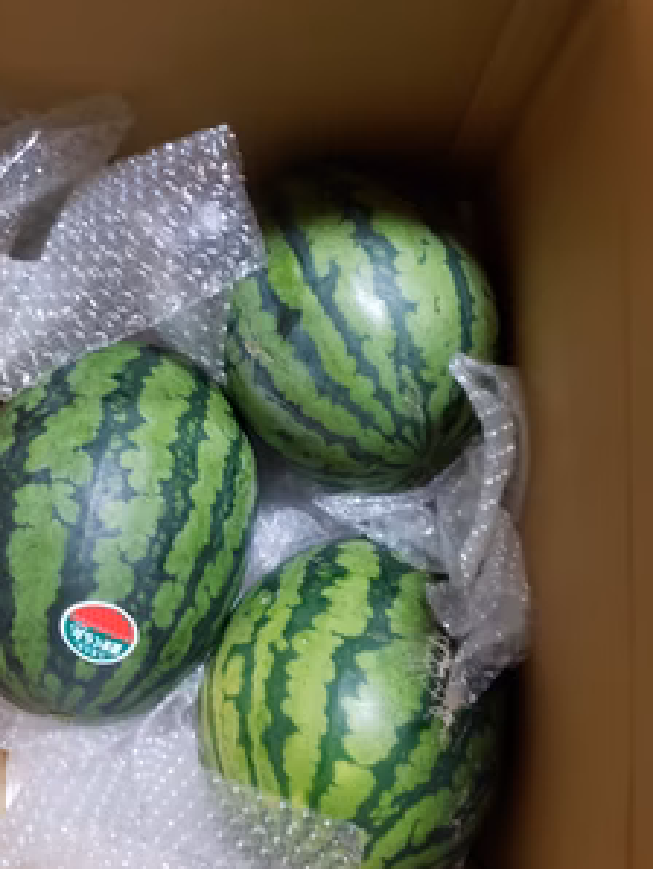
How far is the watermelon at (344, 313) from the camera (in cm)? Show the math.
Edge pixels: (347, 172), (347, 489)
Physical size ≈ 16.7 cm
Size in the image = 489 - 172 = 317 px
Focal length ≈ 880 px
Depth = focal length · physical size / size in the image = 880 · 16.7 / 317 = 46.4 cm
